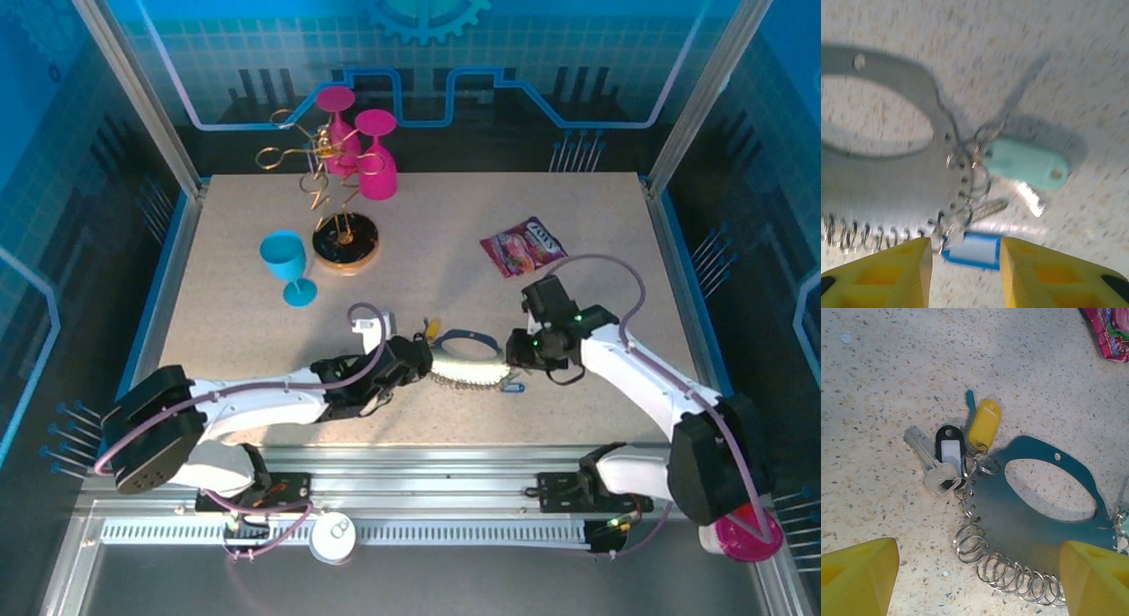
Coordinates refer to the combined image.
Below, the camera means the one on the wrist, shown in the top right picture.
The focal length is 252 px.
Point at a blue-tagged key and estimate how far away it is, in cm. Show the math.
Position in the image: (976, 251)
Edges: (970, 266), (973, 232)
Size in pixels = sqrt((973 - 970)**2 + (266 - 232)**2) = 34 px
Real size ~ 2.3 cm
Depth = focal length * real size / size in pixels = 252 * 2.3 / 34 = 17.0 cm
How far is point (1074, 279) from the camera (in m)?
0.06
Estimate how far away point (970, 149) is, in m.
0.15
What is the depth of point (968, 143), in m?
0.15
